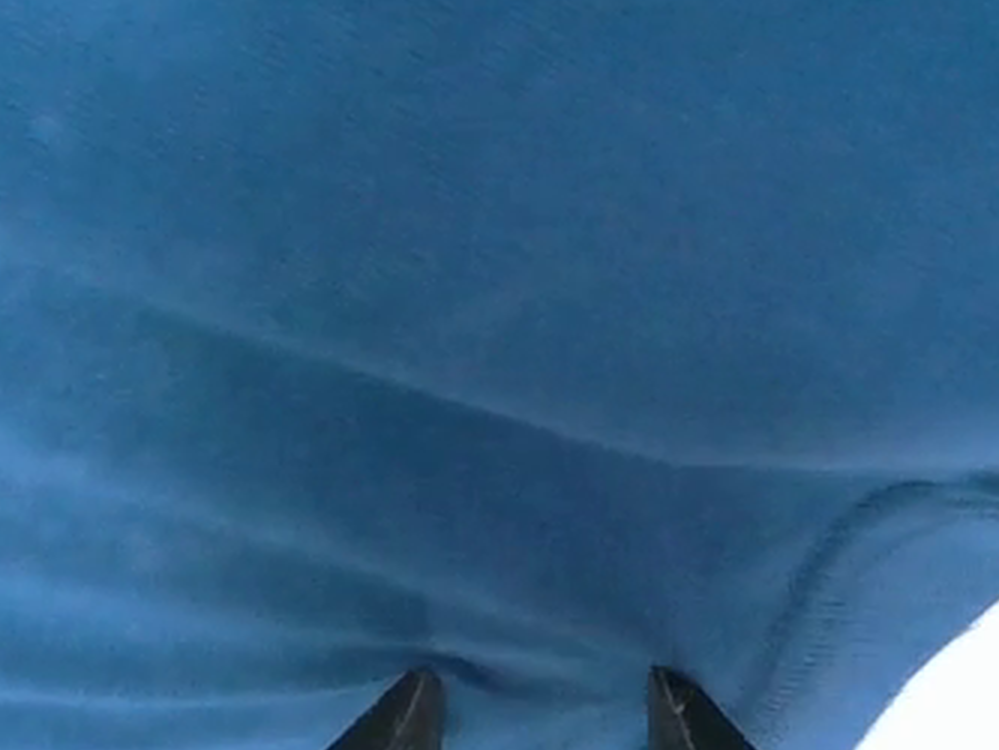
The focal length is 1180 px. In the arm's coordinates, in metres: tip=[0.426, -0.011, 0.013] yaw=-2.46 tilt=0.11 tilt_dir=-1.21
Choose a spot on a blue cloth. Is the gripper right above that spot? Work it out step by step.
Blue cloth: at (496, 253)
Going straight down, the gripper lands at: (542, 686)
Error right in the image ≈ -0.004 m
Error up in the image ≈ 0.062 m
Image right, in the arm's axes = (cos(yaw), sin(yaw)) = (cos(-2.46), sin(-2.46)) = (-0.777, -0.630)
Image up, in the arm's axes = (-sin(yaw), cos(yaw)) = (0.630, -0.777)
Move = error right · image right + error up · image up = -0.004 · (-0.777, -0.630) + 0.062 · (0.630, -0.777) = (0.042, -0.046) m
New position = tip + move = (0.426, -0.011) + (0.042, -0.046) = (0.468, -0.057) m
Length of the move = √(0.042² + (-0.046)²) = 0.062 m
Lined up (within 0.02 m)? 0.062 ≥ 0.02, so no
